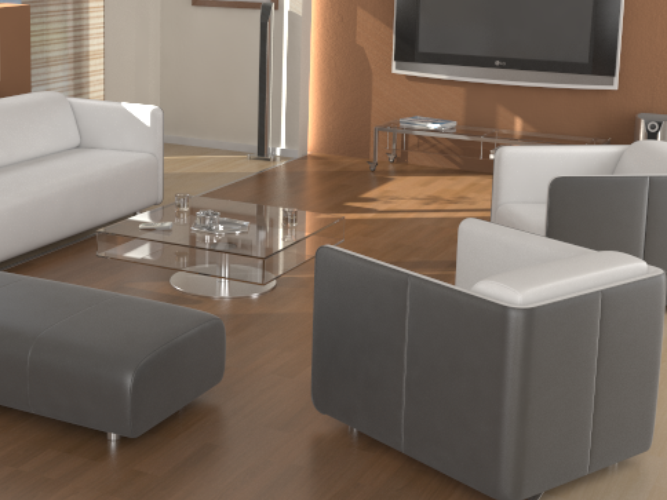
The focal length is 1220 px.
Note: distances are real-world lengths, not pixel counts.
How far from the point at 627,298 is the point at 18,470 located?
2.02m

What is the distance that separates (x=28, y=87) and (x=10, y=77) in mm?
204

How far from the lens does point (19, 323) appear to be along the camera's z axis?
4299mm

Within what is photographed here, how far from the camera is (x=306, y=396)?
4.70 meters

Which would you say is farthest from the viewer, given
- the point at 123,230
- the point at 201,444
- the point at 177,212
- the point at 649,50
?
the point at 649,50

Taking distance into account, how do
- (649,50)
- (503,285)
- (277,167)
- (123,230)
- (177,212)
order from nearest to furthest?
(503,285) < (123,230) < (177,212) < (649,50) < (277,167)

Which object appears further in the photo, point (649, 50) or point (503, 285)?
point (649, 50)

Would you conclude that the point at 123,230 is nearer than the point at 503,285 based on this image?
No

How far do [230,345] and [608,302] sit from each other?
1819 mm

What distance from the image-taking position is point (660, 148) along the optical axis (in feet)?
20.0

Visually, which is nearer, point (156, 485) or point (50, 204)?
point (156, 485)

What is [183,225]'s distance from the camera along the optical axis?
5919mm

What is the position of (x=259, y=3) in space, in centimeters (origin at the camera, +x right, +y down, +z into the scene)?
(-55, -185, 905)

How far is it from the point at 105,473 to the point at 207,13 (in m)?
5.88

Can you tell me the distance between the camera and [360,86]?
30.1 feet

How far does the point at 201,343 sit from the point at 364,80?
16.5 feet

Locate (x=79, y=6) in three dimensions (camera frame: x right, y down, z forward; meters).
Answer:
(-1.79, -1.72, 8.40)

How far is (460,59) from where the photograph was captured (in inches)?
344

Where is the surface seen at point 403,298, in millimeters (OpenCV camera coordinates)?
(220, 152, 4011)

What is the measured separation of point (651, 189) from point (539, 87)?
310cm

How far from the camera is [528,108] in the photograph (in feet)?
28.6

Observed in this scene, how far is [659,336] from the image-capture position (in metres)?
4.15

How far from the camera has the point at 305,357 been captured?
5097 mm
